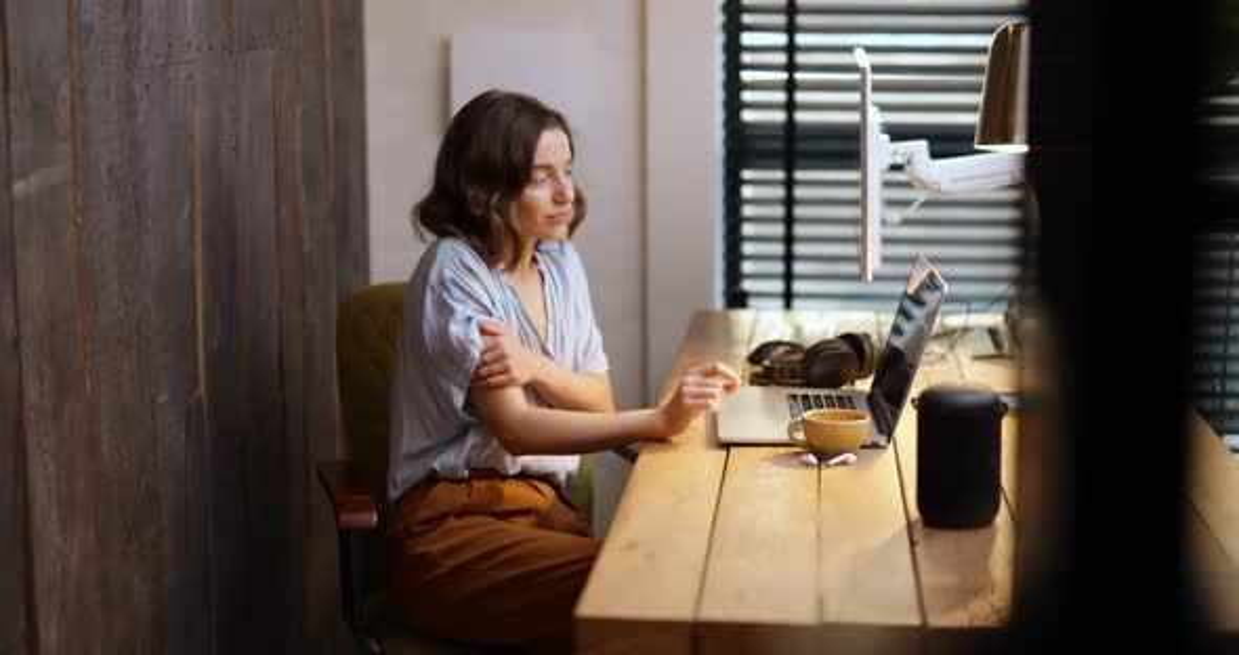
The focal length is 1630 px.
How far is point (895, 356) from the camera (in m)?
2.330
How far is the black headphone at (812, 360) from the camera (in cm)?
257.6
